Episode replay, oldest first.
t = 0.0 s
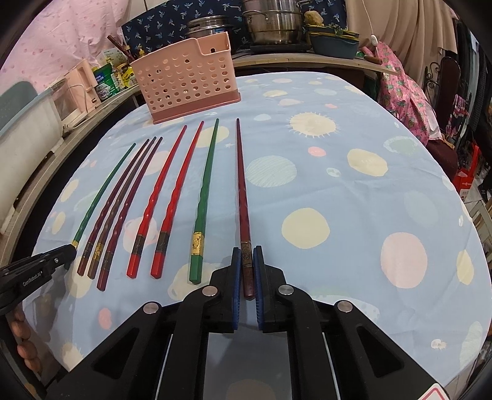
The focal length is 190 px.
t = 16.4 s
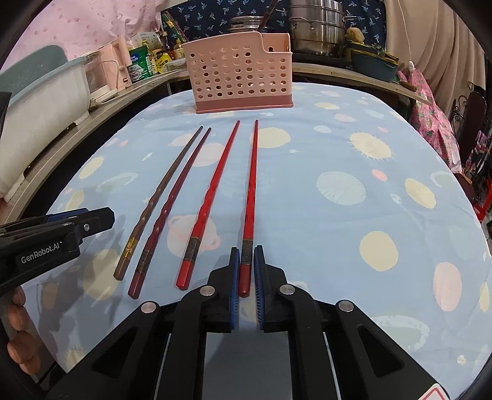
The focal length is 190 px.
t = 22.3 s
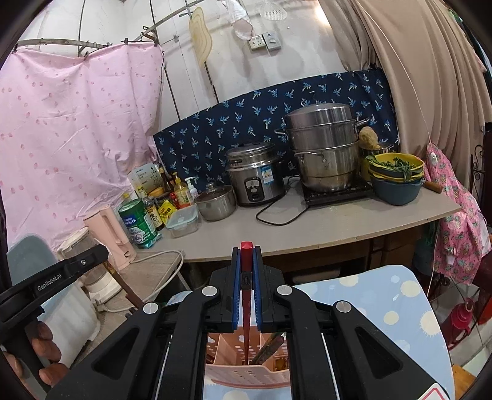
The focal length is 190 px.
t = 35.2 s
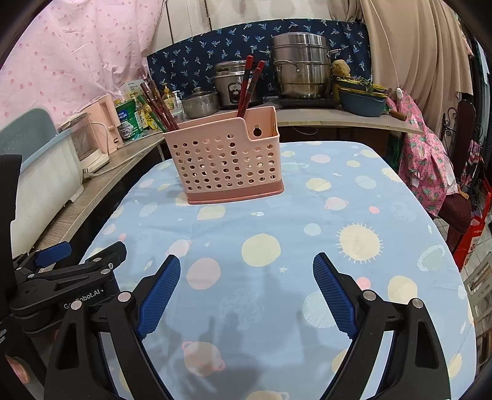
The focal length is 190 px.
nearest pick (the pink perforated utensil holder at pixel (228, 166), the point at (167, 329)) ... The point at (167, 329).
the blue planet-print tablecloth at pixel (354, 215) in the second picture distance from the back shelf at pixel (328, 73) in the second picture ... 0.621 metres.
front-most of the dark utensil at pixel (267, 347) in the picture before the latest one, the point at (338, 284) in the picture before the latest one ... The dark utensil at pixel (267, 347) in the picture before the latest one.
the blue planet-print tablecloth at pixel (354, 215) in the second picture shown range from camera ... 0.140 metres.
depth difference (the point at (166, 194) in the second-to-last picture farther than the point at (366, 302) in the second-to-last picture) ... 0.647 metres.
